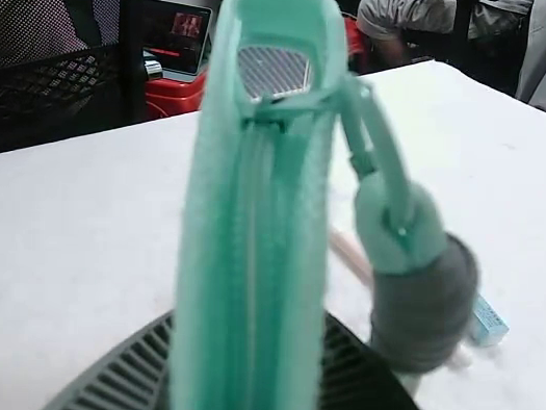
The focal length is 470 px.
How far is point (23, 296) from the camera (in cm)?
32.8
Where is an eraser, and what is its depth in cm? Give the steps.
Location: (488, 329)
Opposite edges: (469, 334), (495, 312)
Span in pixels = sqrt((495 - 469)**2 + (334 - 312)**2) = 34 px
True span ~ 2.3 cm
Depth = focal length * true span / span in pixels = 470 * 2.3 / 34 = 31.8 cm
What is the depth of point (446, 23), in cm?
154.2
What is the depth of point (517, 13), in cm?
143.5
